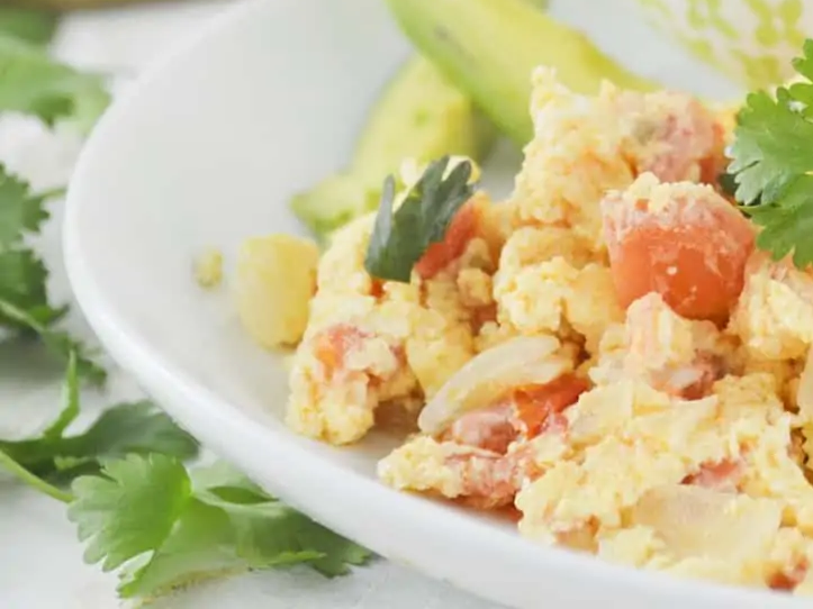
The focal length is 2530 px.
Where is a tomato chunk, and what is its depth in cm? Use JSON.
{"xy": [677, 248], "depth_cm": 33.5}
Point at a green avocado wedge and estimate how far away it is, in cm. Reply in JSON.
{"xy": [425, 106], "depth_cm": 44.5}
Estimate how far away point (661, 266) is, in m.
0.335
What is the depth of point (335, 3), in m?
0.470
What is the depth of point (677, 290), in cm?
33.6
